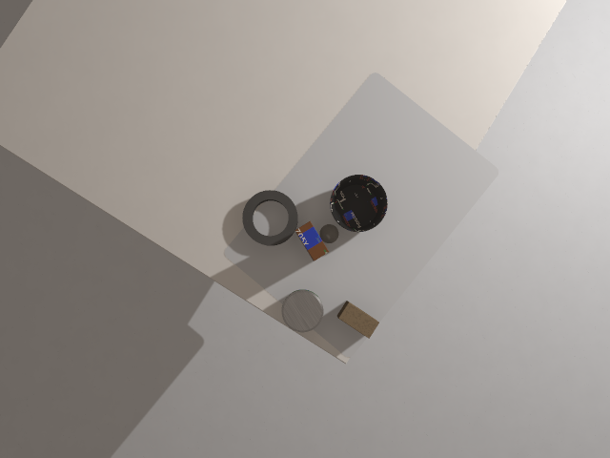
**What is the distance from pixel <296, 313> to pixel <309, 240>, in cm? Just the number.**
17

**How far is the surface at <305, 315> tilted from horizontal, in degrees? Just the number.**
0

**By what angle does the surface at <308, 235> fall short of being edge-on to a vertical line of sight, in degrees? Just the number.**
90

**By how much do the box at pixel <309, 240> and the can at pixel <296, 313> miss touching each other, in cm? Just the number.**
6

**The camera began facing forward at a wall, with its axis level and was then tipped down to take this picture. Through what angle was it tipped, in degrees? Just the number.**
86

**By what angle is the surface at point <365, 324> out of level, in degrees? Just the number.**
0

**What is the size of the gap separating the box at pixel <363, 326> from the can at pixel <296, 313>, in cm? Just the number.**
3

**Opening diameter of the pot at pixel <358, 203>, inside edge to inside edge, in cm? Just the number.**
11

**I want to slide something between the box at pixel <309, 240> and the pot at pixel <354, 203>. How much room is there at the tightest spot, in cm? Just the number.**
5

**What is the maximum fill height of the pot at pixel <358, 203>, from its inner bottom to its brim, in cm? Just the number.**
5

